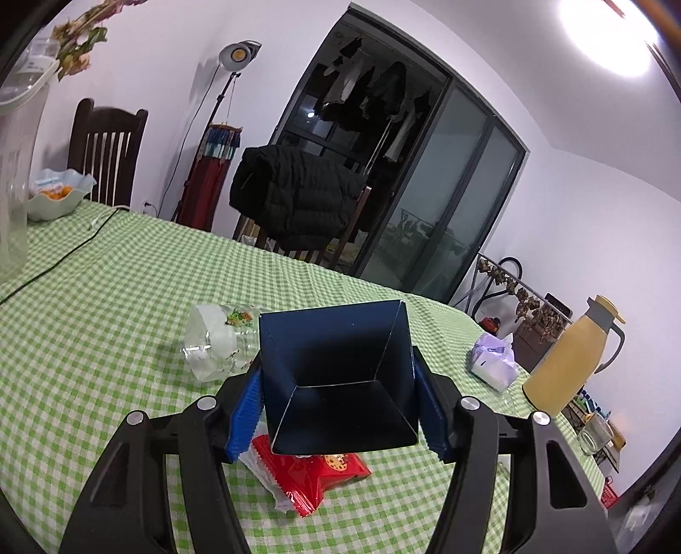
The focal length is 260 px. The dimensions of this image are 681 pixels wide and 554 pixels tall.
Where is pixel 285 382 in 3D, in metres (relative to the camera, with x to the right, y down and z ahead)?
(-0.020, 0.038, 0.097)

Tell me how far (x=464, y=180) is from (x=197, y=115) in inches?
87.82

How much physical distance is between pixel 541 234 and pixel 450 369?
2.736 meters

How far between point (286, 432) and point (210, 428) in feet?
0.113

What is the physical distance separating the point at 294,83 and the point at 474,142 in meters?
1.674

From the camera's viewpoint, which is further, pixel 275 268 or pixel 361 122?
pixel 361 122

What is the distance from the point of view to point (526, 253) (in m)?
2.325

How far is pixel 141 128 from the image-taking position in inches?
22.86

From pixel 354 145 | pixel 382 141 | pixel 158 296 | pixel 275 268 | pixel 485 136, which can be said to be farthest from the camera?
pixel 354 145

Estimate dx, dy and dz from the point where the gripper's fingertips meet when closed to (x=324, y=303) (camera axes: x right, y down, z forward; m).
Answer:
(-0.022, -0.005, 0.337)

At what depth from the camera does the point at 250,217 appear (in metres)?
0.932

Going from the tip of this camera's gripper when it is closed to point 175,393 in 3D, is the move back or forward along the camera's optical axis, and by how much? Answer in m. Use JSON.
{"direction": "forward", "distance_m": 0.058}

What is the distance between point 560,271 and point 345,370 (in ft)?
9.433

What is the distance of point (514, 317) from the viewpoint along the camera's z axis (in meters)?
2.267

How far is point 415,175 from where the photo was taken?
1.980m

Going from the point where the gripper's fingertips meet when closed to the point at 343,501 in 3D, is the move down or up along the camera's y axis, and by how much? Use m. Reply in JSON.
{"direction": "down", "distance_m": 0.144}

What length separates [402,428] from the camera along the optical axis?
8.8 cm

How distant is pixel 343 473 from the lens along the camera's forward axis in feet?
0.552

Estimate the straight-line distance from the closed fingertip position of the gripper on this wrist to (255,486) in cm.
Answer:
13.4

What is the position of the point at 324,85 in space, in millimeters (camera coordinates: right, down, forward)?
(-145, -2490, 2547)

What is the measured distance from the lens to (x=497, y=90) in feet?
5.209

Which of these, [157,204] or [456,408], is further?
[157,204]

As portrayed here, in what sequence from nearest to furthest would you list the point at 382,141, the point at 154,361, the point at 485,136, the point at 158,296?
1. the point at 154,361
2. the point at 158,296
3. the point at 485,136
4. the point at 382,141

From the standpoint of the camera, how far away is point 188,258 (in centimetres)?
38.7

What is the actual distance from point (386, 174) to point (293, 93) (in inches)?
68.26

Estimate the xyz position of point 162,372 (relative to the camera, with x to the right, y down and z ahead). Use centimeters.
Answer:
(-16.5, 8.1, 19.9)

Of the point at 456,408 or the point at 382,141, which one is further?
the point at 382,141
